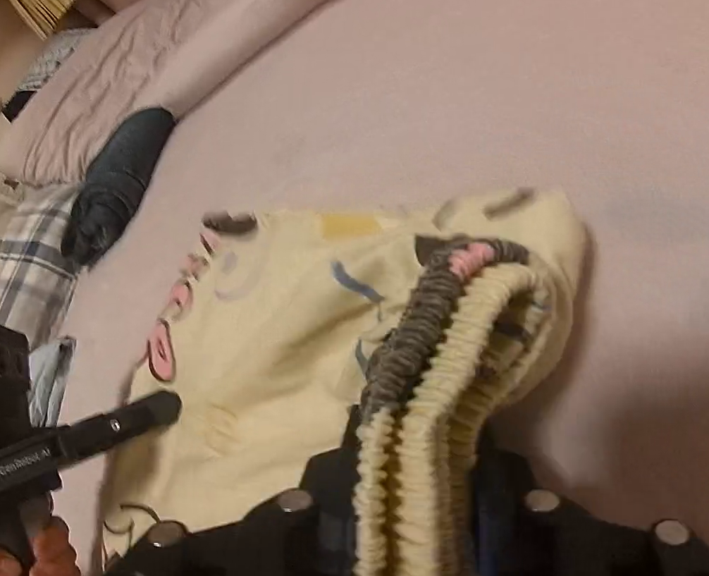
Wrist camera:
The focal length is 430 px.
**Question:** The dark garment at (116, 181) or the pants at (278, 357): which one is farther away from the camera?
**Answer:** The dark garment.

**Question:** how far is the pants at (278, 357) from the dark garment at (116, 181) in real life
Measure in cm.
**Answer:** Estimated: 51.1 cm.

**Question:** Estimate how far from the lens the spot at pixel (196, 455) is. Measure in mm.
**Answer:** Roughly 187 mm.

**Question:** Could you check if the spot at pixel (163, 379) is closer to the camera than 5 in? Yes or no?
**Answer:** No.

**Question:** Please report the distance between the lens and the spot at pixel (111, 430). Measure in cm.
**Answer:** Roughly 20.1 cm from the viewpoint.

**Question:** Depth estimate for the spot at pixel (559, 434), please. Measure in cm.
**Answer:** 10.6 cm, roughly.

